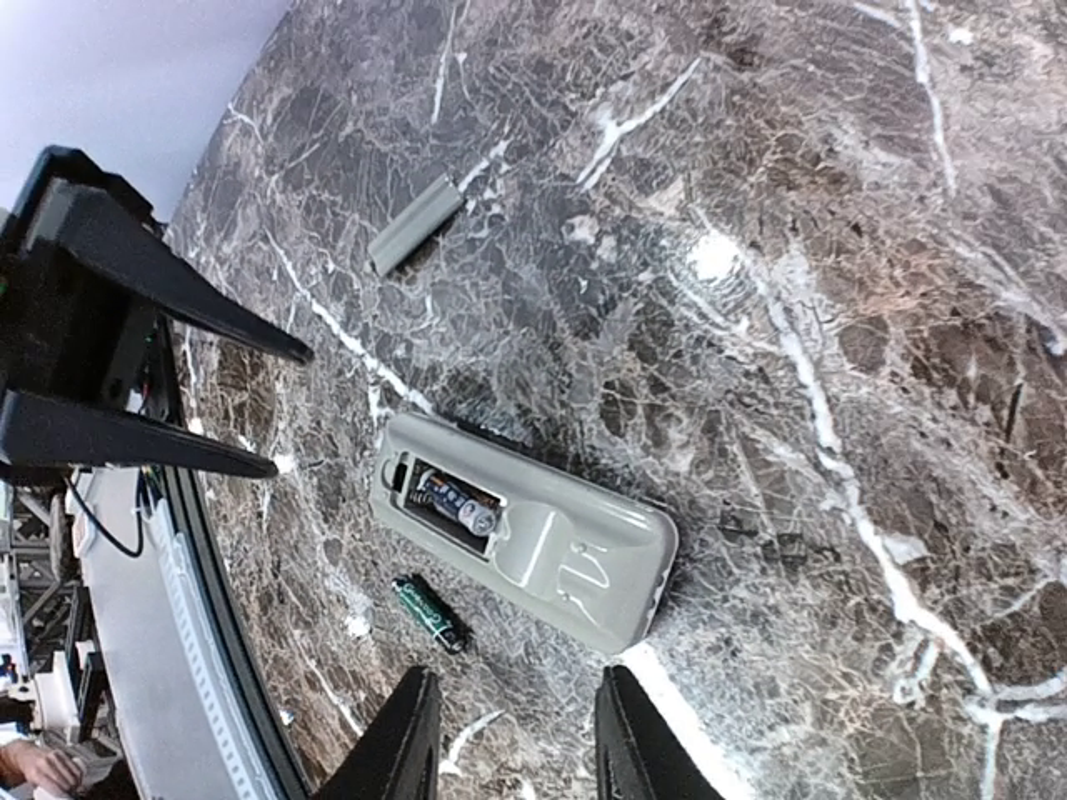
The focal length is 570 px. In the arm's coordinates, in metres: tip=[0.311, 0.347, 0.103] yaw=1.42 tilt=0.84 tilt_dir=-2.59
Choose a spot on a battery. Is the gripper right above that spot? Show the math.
Battery: at (412, 590)
Going straight down, the gripper lands at: (694, 600)
Gap right in the picture ≈ -0.121 m
Gap up in the picture ≈ -0.006 m
Picture right, in the arm's axes = (cos(yaw), sin(yaw)) = (cos(1.42), sin(1.42)) = (0.150, 0.989)
Picture up, in the arm's axes = (-sin(yaw), cos(yaw)) = (-0.989, 0.150)
Move = gap right × picture right + gap up × picture up = -0.121 × (0.150, 0.989) + (-0.006) × (-0.989, 0.150) = (-0.012, -0.121) m
Goal = tip + move = (0.311, 0.347) + (-0.012, -0.121) = (0.299, 0.226) m
Distance to move = √((-0.012)² + (-0.121)²) = 0.122 m
Lined up (within 0.02 m)? 0.122 ≥ 0.02, so no
